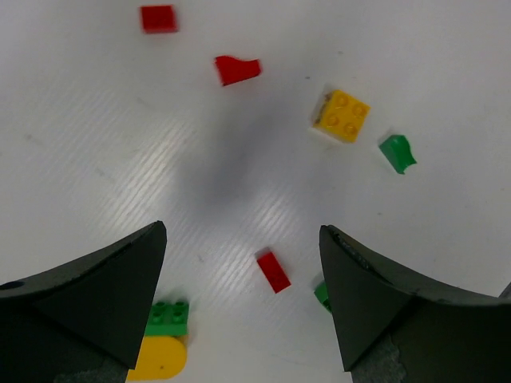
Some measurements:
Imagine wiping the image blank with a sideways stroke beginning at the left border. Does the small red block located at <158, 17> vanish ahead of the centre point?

yes

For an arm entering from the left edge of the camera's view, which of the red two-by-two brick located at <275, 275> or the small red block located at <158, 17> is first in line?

the small red block

